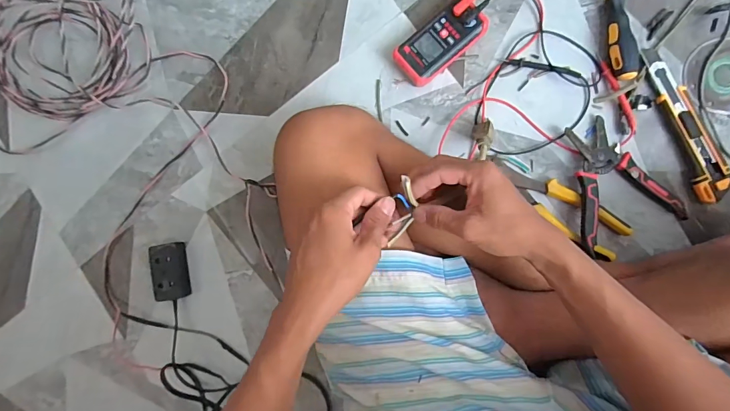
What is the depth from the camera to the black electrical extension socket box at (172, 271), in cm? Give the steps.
Edge pixels: (165, 243), (173, 301)
Real span across the view ≈ 8.2 cm
Span in the image = sqrt((173 - 165)^2 + (301 - 243)^2) = 59 px
Focal length ≈ 390 px
Depth = focal length * real span / span in the image = 390 * 8.2 / 59 = 54.2 cm
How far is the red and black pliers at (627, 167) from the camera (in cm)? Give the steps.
Edge pixels: (594, 120), (687, 219)
Real span across the view ≈ 16.4 cm
Span in the image = sqrt((687 - 594)^2 + (219 - 120)^2) = 136 px
Depth = focal length * real span / span in the image = 390 * 16.4 / 136 = 47.0 cm
